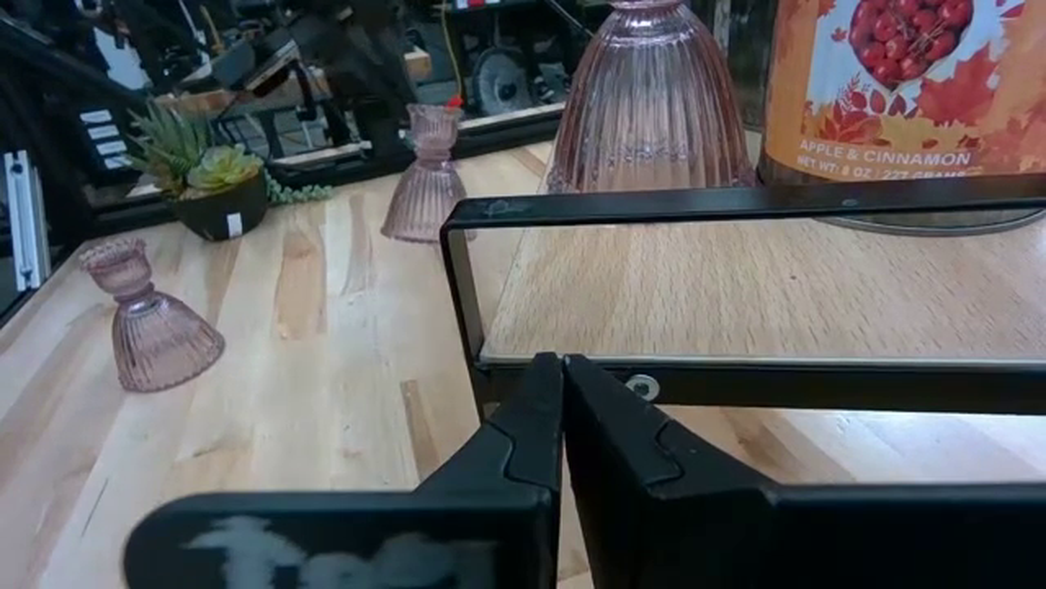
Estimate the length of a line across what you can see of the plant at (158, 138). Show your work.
Physical size ≈ 7.4 cm
Endpoints: (137, 125), (197, 162)
Size in the image = √((197 - 137)² + (162 - 125)²) = 70 px
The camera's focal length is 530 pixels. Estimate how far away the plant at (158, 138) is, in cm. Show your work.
Distance from the camera = focal length × physical size / size in the image = 530 × 7.4 / 70 = 56.0 cm
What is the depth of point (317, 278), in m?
0.471
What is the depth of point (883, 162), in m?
0.132
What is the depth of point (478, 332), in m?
0.116
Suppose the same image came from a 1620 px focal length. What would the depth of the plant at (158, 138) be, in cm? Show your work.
Distance from the camera = focal length × physical size / size in the image = 1620 × 7.4 / 70 = 171.3 cm
